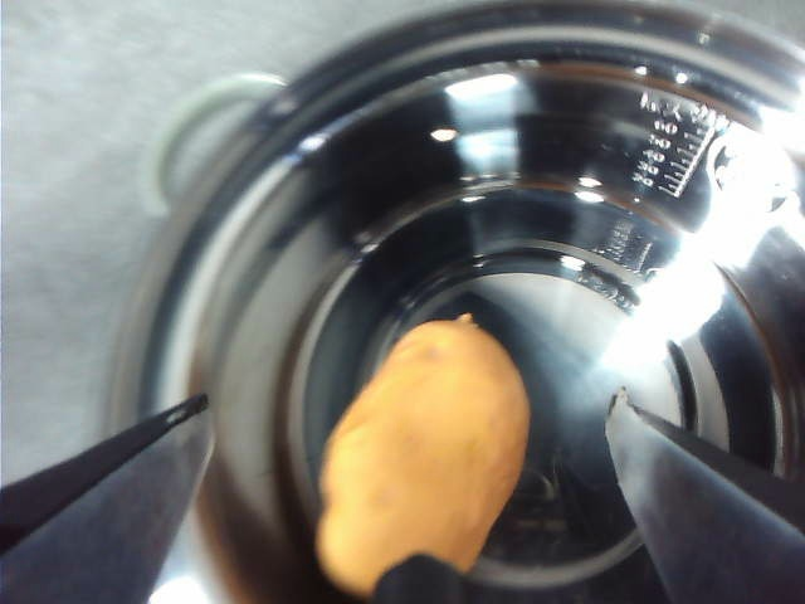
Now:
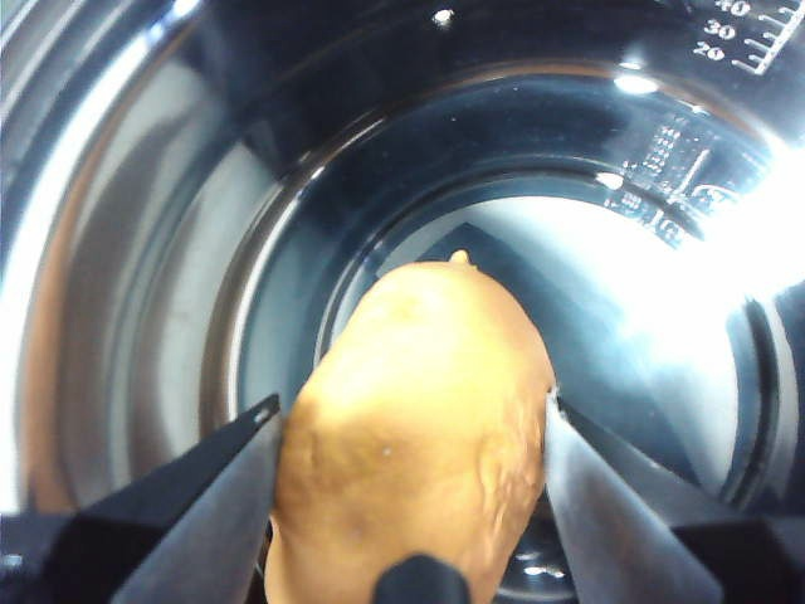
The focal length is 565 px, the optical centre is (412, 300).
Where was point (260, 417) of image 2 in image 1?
on the gripper
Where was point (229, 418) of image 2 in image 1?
[291, 429]
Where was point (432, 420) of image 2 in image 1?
[442, 416]
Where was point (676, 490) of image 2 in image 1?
on the gripper
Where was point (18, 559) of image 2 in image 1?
on the gripper
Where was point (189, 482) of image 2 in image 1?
on the gripper
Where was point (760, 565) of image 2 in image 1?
on the gripper
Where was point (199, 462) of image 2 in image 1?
on the gripper
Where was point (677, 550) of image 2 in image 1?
on the gripper
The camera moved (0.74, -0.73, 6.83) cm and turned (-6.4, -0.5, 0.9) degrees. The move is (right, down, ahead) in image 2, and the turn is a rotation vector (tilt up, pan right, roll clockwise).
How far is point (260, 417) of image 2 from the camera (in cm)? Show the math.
Same point in image 1: it moves with the camera, so can't triangulate
Estimated depth ≈ 11.7 cm
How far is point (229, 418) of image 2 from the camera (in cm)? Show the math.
Same point in image 1: (291, 429)
Lens distortion: small
Without the rotation = (291, 429) rotated by (6.4, 0.5, -0.9) degrees = (300, 366)
Parallax in x = 300 - 229 = 71 px
Pixels from centre = 300 - 412 = -112 px
Depth = (focal length × move right - pixels from centre × move ahead) / parallax = (565 × 0.74 - (-112) × 6.83) / 71 = (418.1 - (-764.96)) / 71 = 1183.06 / 71 = 16.7 cm
